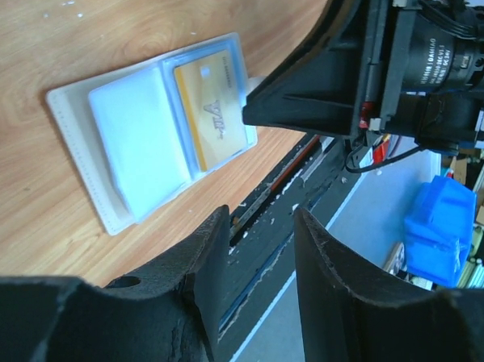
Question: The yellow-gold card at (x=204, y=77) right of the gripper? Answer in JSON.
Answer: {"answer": false}

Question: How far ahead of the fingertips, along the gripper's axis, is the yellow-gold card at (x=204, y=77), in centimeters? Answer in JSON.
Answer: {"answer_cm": 14.2}

